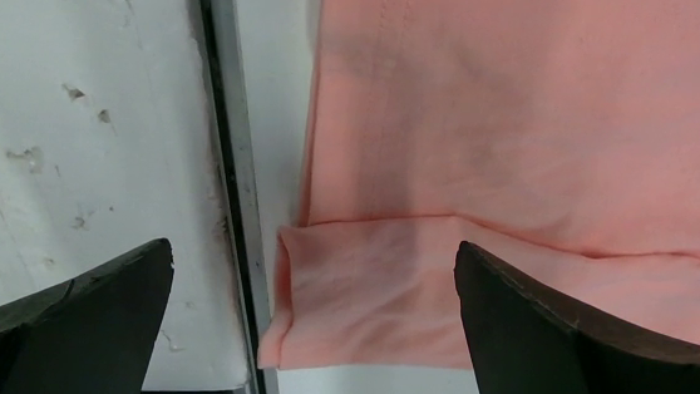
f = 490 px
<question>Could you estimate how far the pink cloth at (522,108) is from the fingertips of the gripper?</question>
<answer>9.1 cm</answer>
